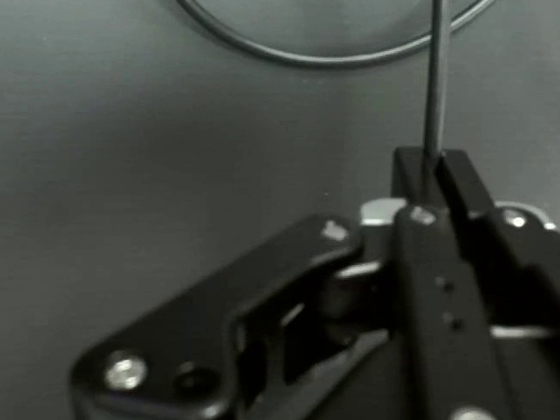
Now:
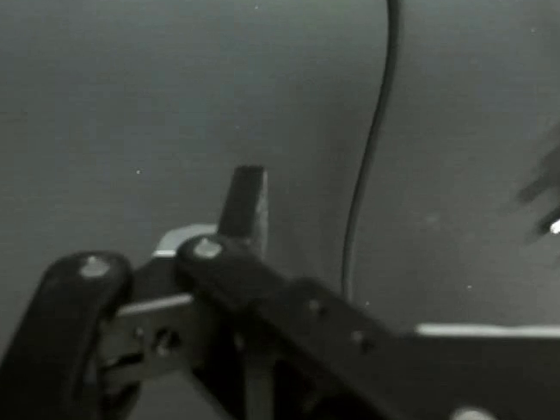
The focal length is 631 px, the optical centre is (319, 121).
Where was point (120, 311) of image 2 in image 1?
on the gripper
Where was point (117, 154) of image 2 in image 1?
hidden
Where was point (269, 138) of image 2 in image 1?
hidden
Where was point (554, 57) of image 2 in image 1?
out of view
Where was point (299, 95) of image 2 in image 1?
hidden
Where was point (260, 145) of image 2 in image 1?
hidden
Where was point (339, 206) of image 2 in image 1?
hidden
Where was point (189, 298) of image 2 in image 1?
on the gripper
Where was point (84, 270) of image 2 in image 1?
on the gripper
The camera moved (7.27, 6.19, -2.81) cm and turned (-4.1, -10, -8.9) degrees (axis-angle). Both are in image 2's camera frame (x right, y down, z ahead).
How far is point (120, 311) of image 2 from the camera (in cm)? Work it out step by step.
Same point in image 1: it moves with the camera, so can't triangulate
Estimated depth ≈ 10.2 cm
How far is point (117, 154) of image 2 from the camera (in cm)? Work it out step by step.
Same point in image 1: hidden, so can't triangulate
Estimated depth ≈ 29.8 cm
